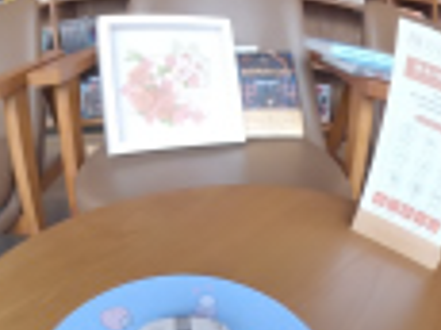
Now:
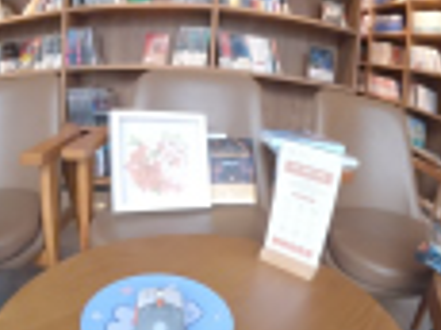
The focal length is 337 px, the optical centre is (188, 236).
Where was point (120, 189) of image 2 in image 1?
[117, 122]
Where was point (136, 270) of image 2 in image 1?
[134, 265]
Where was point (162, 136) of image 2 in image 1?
[173, 47]
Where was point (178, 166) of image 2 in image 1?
[196, 87]
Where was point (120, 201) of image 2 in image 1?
[117, 138]
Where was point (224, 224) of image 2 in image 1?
[267, 164]
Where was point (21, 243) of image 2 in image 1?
out of view
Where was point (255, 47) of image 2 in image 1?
out of view
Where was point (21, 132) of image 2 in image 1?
out of view
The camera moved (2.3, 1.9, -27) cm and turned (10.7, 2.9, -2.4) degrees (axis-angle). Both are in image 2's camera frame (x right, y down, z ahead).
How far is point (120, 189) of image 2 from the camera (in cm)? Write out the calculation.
Match in image 1: (117, 122)
Lens distortion: too large to triangulate
Depth ≈ 91.1 cm
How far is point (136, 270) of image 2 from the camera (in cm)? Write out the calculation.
Match in image 1: (134, 265)
Lens distortion: small
Without the rotation = (134, 265) rotated by (-10.7, -2.9, 2.4) degrees = (112, 328)
Disparity in y = 328 − 270 = 58 px
Pixels from centre = 328 − 236 = 92 px
Depth = (focal length × move down − pixels from centre × move ahead) ÷ disparity = (337 × 1.9 − 92 × (-27)) ÷ 58 = (640.3 − (-2484)) ÷ 58 = 3124.3 ÷ 58 = 53.9 cm
